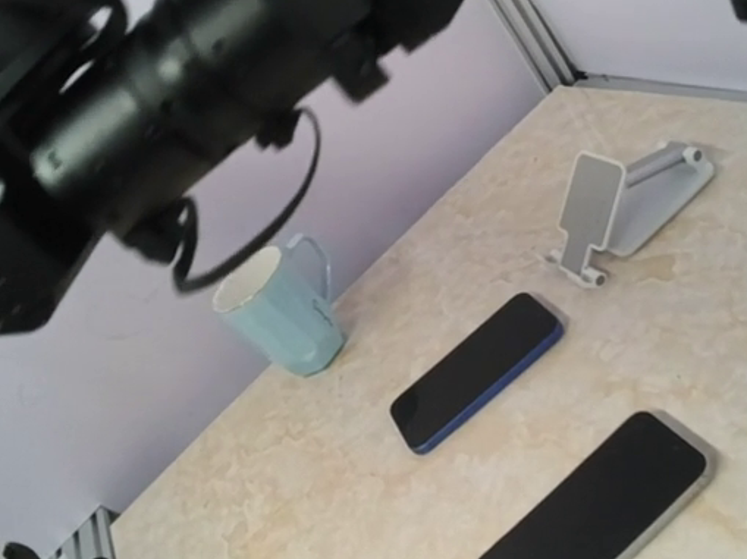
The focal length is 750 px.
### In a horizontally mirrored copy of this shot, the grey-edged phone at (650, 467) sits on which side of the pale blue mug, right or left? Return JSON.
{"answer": "left"}

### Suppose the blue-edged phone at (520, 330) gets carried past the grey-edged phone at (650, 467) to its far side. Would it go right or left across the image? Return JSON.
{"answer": "right"}

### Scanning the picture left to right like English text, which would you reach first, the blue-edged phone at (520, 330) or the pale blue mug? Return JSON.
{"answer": "the pale blue mug"}

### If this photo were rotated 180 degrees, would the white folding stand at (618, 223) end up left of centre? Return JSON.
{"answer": "yes"}

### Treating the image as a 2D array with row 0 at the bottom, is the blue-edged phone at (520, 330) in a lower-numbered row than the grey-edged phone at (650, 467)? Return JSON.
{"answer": "no"}

